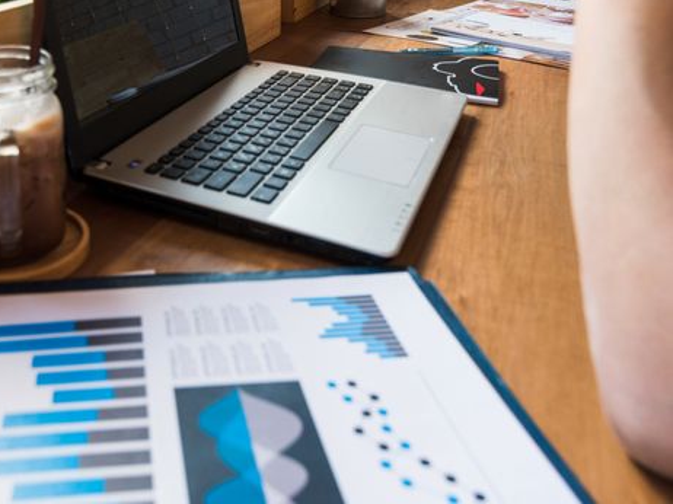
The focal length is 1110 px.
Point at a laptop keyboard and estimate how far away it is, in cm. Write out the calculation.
Location: (262, 137)
Edges: (146, 172), (370, 85)
Span in the image = sqrt((370 - 146)^2 + (172 - 85)^2) = 240 px
Actual span ≈ 19.5 cm
Distance from the camera = focal length * actual span / span in the image = 1110 * 19.5 / 240 = 90.2 cm
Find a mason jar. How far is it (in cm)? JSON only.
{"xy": [2, 156], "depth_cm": 69.8}
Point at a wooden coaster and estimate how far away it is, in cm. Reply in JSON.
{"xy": [45, 264], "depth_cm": 75.0}
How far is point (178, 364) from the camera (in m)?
0.673
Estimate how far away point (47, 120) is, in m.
0.732
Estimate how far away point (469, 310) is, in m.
0.746
